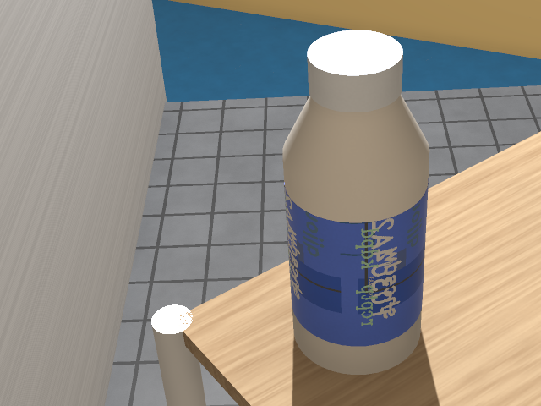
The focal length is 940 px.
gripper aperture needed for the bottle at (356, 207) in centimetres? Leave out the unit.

4.8

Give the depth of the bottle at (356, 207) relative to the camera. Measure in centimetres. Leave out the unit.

30.0

